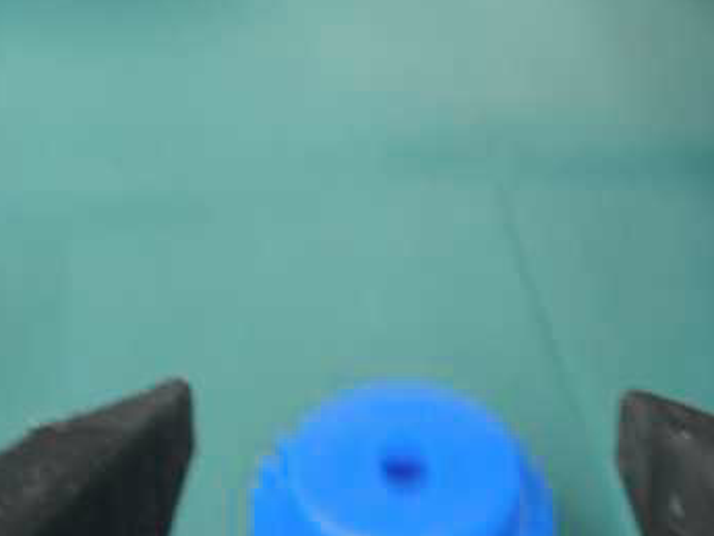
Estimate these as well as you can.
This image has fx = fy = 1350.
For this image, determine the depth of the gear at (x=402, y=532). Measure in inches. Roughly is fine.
13 in.

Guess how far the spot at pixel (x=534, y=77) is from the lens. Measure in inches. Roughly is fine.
22 in.

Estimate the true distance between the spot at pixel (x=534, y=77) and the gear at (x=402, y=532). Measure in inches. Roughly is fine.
11 in.

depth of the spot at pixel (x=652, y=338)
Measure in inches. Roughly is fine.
17 in.

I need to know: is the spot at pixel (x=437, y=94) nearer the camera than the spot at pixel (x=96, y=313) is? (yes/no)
No.

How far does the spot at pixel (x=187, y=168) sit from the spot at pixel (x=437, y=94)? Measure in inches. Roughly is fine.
4 in.

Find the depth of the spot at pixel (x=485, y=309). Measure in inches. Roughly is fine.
18 in.

